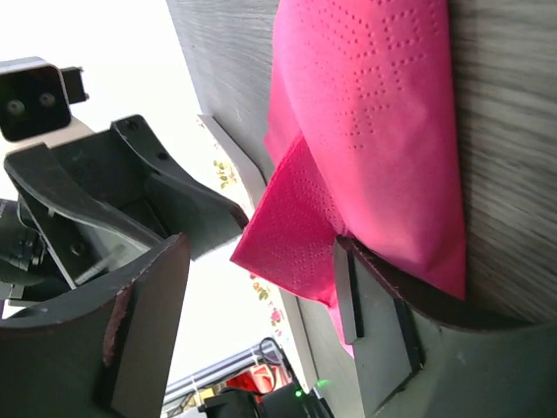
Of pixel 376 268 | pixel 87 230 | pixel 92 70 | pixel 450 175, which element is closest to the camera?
pixel 450 175

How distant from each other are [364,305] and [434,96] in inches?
2.43

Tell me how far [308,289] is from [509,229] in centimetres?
8.7

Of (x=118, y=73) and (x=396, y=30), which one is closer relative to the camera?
(x=396, y=30)

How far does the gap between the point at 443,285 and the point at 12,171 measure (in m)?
0.21

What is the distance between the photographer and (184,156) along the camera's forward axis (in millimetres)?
613

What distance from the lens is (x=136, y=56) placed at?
522 millimetres

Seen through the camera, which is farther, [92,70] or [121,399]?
[92,70]

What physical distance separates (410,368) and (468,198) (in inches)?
1.61

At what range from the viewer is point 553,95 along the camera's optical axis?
0.06 meters

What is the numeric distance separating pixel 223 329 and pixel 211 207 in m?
0.71

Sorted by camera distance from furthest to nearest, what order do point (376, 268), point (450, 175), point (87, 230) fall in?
point (87, 230) > point (376, 268) > point (450, 175)

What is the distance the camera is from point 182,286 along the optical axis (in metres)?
0.14

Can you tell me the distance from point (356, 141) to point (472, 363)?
0.05m

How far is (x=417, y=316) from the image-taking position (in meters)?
0.07

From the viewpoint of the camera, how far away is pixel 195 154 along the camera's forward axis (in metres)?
0.62

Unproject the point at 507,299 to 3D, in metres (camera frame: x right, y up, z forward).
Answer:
(0.054, -0.021, 0.091)

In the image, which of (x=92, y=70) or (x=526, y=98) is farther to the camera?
(x=92, y=70)

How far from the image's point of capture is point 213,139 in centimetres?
37.6

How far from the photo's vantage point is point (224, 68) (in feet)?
0.93

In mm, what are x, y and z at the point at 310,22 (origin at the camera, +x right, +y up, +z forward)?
(7, 42, 85)

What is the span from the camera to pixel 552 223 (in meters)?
0.07

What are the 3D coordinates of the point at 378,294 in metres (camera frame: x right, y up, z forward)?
(0.025, -0.022, 0.099)
